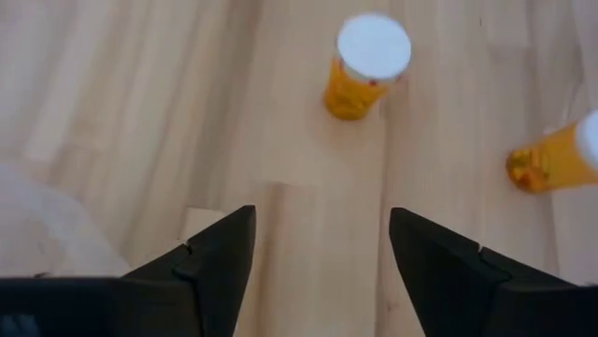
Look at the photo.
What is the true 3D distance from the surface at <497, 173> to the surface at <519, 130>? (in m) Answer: Approximately 0.048 meters.
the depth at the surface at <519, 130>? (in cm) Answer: Approximately 25.6 centimeters.
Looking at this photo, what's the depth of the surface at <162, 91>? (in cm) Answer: Approximately 22.8 centimeters.
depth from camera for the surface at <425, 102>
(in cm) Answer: Approximately 25.4 centimeters.
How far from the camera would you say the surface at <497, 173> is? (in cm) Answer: Approximately 24.2 centimeters.
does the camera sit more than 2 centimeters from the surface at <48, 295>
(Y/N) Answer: Y.
